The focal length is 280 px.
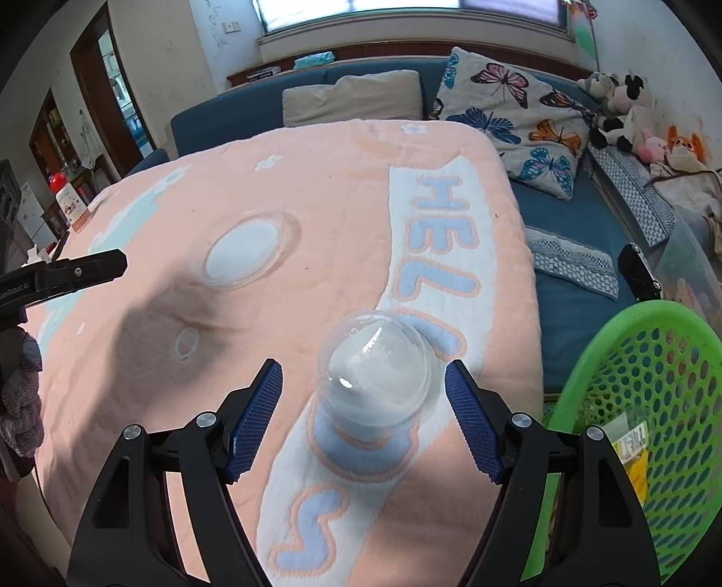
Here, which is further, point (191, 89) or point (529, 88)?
point (191, 89)

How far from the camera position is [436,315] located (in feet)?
0.550

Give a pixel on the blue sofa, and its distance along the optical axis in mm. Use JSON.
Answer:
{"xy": [235, 109], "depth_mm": 1062}

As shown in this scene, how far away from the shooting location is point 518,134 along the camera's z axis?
2.381 feet

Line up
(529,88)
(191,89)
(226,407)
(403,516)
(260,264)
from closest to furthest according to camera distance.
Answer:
(226,407) → (403,516) → (260,264) → (529,88) → (191,89)

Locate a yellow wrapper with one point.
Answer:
(634, 456)

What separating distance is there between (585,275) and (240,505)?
0.728 metres

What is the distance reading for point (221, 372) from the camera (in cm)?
16.0

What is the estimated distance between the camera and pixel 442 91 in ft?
2.590

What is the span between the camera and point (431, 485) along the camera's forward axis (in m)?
0.108

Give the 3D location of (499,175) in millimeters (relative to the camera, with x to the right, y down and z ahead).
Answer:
(146, -123, 256)

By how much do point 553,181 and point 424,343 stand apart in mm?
866

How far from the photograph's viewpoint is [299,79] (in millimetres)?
949

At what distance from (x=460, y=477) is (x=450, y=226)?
0.594ft

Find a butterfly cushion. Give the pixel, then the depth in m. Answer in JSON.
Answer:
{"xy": [510, 118], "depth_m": 0.717}

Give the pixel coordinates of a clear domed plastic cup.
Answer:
[377,375]

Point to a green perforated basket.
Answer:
[654, 407]

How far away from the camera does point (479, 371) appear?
14.0cm

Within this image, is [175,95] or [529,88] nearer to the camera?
[529,88]

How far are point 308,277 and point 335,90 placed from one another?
3.369 feet

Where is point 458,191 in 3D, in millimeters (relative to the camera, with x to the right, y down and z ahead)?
(92, -95, 245)

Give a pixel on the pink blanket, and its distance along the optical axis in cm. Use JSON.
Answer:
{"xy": [316, 190], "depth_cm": 27.7}

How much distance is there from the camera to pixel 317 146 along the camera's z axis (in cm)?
35.4
